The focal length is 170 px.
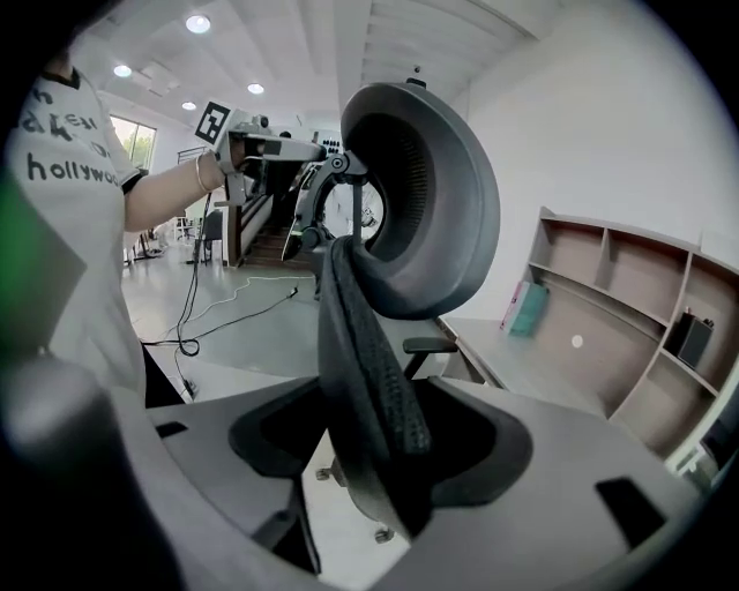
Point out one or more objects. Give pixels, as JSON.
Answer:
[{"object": "rounded headrest", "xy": [427, 195]}]

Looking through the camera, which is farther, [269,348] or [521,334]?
[269,348]

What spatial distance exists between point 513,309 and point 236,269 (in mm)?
2970

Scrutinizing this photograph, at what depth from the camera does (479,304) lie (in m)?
1.074

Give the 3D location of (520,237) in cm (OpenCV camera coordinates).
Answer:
(81.2, -31.7, 77.6)

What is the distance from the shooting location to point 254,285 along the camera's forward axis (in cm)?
174.7

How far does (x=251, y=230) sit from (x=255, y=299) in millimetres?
1666

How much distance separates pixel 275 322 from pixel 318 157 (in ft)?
4.366

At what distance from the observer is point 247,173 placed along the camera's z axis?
19.4cm

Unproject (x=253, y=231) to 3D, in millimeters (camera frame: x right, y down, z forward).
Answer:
(-2011, -1047, 2482)

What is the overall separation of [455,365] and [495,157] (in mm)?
1383

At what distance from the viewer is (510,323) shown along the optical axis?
0.668 m

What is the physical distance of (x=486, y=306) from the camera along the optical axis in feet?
3.305

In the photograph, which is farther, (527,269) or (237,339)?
(237,339)

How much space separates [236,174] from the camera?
183 millimetres

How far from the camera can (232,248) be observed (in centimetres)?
204.1

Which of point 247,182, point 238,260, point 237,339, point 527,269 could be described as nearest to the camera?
point 247,182

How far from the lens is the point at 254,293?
1587mm
